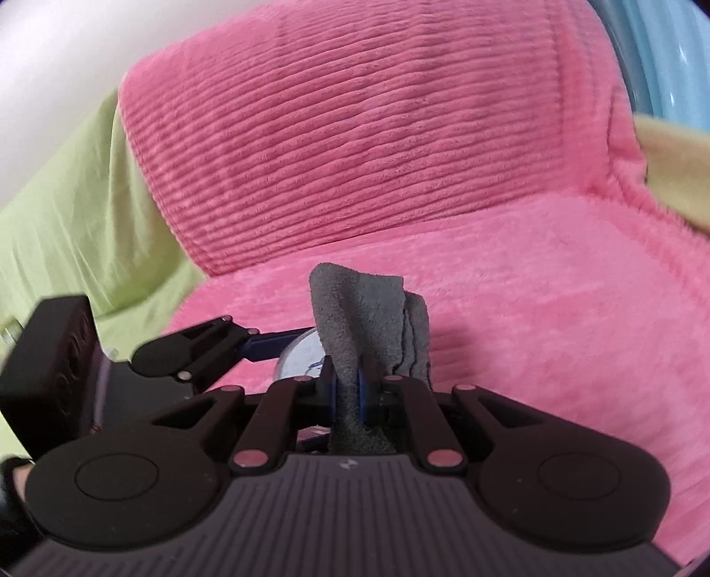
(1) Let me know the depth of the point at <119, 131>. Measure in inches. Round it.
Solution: 18 in
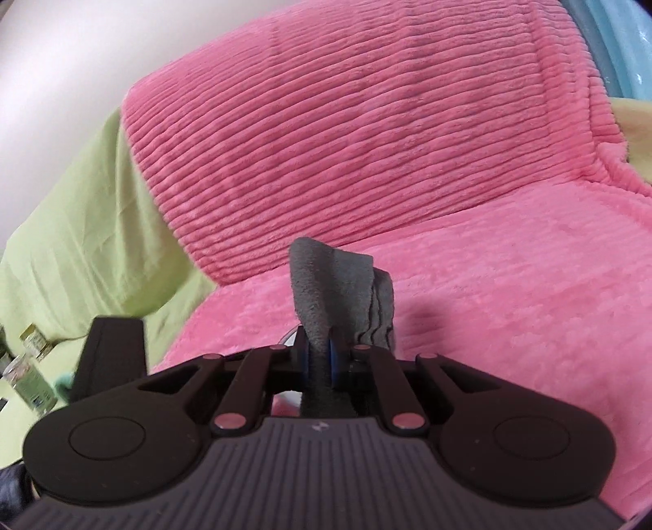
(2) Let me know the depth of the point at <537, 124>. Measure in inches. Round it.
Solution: 14 in
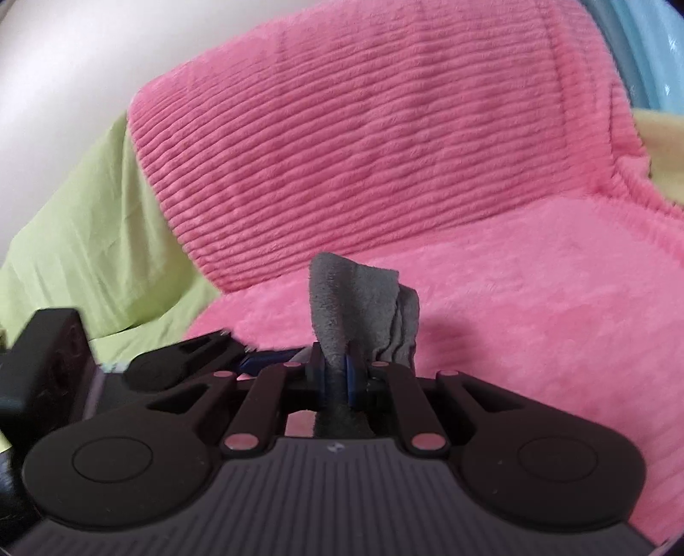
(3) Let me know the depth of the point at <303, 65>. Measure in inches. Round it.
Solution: 15 in
